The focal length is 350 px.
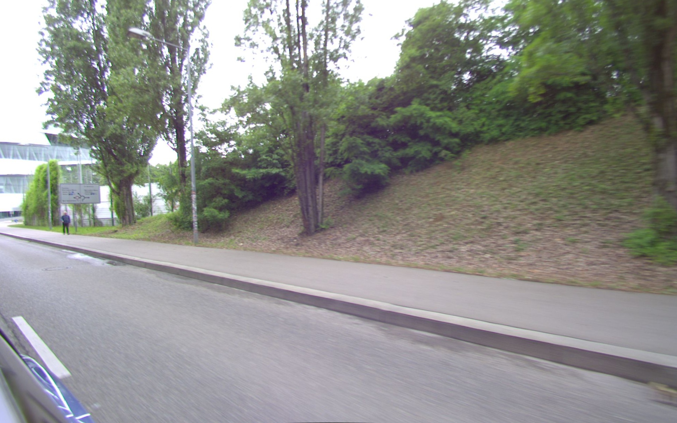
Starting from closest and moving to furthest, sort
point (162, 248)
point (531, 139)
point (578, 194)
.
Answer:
point (578, 194), point (531, 139), point (162, 248)

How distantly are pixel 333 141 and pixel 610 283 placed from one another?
12688 millimetres

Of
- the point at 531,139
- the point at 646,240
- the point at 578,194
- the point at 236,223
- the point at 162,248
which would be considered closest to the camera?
the point at 646,240

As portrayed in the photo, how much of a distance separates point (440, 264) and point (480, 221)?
7.68 feet

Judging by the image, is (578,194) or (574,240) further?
(578,194)

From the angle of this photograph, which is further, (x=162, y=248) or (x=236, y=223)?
(x=236, y=223)

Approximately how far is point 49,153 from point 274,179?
30664 mm

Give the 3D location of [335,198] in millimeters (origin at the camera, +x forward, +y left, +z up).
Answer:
(15565, -91, 497)

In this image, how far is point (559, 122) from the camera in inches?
495

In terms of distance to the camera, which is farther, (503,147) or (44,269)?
(503,147)

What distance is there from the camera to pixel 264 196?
19.8m

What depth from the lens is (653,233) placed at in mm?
6890

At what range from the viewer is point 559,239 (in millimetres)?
8209

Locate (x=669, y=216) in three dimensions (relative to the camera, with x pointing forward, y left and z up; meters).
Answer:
(6.69, -6.39, -0.11)

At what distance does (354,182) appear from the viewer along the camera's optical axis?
49.3 ft

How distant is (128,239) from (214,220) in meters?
7.03

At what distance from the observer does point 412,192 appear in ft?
43.4

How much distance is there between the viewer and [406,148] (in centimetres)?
1500

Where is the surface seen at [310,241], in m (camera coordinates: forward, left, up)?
(12.41, 0.81, -1.09)

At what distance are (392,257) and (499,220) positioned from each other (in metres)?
3.15

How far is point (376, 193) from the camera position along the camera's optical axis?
14.4 meters

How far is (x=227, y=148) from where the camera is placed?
18393 millimetres

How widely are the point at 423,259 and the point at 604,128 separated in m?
7.91
